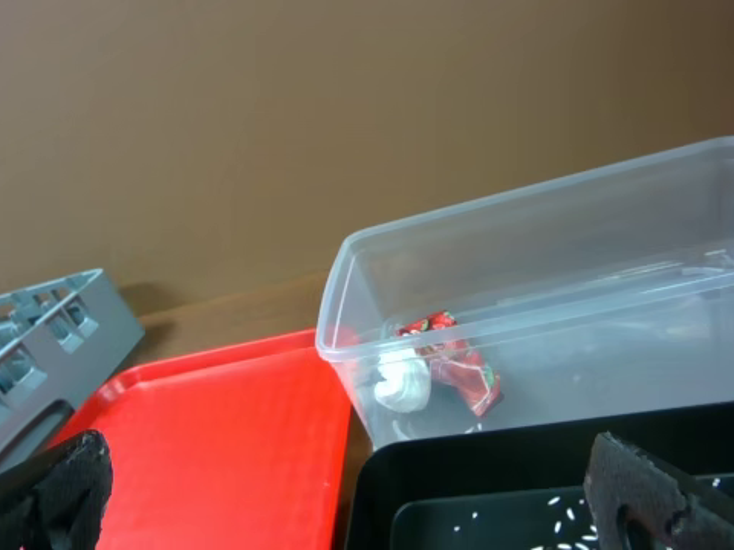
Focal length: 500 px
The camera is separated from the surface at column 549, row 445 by 26.9 cm.
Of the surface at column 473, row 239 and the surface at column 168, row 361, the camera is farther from the surface at column 168, row 361.
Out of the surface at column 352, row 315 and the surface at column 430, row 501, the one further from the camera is the surface at column 352, row 315.
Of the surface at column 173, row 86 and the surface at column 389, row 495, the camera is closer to the surface at column 389, row 495.
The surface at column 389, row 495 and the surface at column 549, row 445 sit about 9.4 cm from each other.
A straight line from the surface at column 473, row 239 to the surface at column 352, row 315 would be 13.0 cm long.
